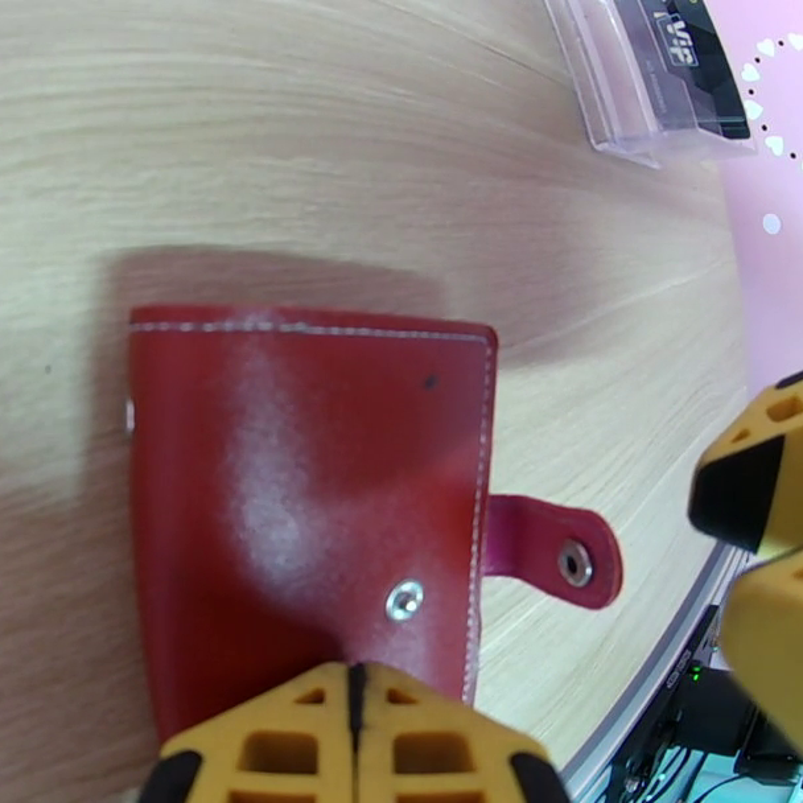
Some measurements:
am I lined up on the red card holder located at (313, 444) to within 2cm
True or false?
False
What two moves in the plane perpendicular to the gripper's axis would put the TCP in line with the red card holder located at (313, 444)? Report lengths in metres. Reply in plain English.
To center the red card holder located at (313, 444) on the tool axis, the gripper moves 0.007m to the left and 0.041m up.
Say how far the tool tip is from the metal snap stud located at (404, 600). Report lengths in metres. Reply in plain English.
The gap from the gripper tips to the metal snap stud located at (404, 600) is around 0.019m.
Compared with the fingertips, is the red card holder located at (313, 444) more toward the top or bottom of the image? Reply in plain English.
The red card holder located at (313, 444) is closer to the top edge than the fingertips.
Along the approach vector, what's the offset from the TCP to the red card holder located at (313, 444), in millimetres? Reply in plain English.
Depth-wise, along the approach, the red card holder located at (313, 444) lies in front of the fingers by 16mm.
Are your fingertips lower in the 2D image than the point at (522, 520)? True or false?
True.
